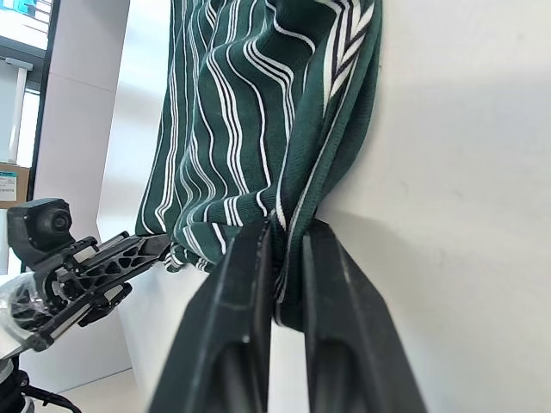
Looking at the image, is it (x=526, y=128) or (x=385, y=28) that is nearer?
(x=526, y=128)

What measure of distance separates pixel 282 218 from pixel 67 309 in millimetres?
224

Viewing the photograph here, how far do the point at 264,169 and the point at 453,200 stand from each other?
0.266 feet

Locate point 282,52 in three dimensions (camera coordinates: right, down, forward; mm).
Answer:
(2, -75, 119)

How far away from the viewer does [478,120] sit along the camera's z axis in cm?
7.0

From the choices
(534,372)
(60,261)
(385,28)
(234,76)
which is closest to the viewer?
(534,372)

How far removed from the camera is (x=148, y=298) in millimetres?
313

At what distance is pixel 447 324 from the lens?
0.244 ft

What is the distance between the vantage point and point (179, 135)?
0.25 m

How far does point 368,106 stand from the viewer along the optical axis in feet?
0.30

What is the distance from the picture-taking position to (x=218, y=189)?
0.17 metres

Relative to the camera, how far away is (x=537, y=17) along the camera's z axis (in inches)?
2.42

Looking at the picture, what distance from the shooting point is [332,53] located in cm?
9.0

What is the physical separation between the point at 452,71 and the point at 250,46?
99mm

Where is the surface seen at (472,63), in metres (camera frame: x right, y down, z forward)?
(0.054, -0.043, 0.072)

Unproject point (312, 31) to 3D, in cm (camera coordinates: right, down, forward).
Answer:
(1.3, -7.3, 10.3)

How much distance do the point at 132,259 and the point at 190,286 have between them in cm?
6.5

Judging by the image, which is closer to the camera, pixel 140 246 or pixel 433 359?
pixel 433 359

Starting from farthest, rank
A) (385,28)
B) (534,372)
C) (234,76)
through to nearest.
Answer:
(234,76) > (385,28) > (534,372)

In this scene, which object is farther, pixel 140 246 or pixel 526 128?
pixel 140 246

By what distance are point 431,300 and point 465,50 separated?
72mm

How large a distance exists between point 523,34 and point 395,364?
3.36 inches

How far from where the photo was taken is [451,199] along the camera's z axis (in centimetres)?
7.4
